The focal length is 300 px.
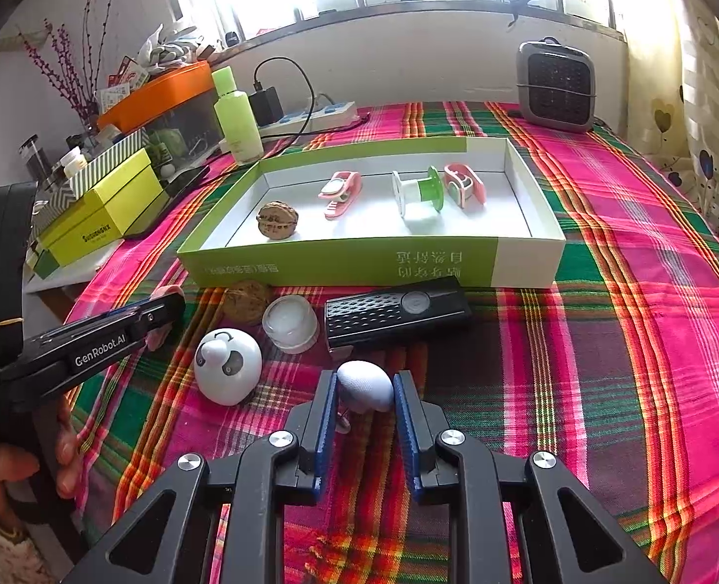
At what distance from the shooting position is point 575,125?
0.303 meters

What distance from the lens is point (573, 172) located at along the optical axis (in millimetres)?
233

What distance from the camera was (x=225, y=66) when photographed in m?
0.520

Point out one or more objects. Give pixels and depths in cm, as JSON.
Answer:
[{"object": "black remote", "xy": [397, 311], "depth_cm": 13.4}, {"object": "shallow green tray", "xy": [345, 267], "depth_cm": 16.7}, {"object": "pink clip", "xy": [340, 193], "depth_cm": 22.6}, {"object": "small grey heater", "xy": [556, 88], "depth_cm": 28.0}, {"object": "white panda toy", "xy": [227, 366], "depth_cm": 13.7}, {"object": "white jar", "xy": [291, 322], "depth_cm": 14.9}]

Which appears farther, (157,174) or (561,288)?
(157,174)

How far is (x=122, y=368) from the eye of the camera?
0.176 m

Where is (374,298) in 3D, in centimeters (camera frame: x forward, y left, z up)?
(14.1, -0.7, -0.3)

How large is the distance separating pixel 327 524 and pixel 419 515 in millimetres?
37

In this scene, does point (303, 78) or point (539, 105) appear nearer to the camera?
point (539, 105)

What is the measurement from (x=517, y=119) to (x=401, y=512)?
0.499 meters

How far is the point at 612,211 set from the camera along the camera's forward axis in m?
0.185

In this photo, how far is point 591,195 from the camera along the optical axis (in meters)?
0.204

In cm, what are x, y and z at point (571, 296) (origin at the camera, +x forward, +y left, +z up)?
(14.3, -12.0, -0.1)

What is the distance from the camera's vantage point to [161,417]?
0.142 metres

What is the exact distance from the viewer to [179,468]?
0.060 metres

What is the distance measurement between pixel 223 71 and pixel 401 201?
1.112 ft

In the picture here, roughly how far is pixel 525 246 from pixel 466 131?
11.08 inches
